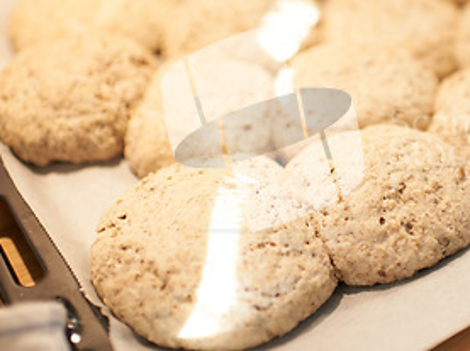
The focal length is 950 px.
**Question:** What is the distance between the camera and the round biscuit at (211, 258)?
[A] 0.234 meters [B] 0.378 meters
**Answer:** B

